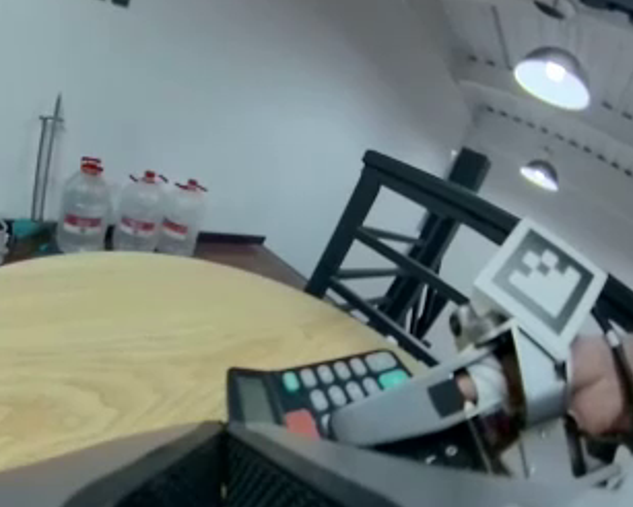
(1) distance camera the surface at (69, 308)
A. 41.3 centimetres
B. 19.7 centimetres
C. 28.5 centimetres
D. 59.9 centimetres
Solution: B
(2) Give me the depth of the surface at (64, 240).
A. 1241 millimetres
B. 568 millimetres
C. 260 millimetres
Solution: A
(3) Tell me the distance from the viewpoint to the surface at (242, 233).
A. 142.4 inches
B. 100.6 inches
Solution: B
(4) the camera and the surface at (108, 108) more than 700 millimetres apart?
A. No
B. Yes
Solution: B
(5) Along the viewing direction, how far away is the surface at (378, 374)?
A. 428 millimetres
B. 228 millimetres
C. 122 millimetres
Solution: B
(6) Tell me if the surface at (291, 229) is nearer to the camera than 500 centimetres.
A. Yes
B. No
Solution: A
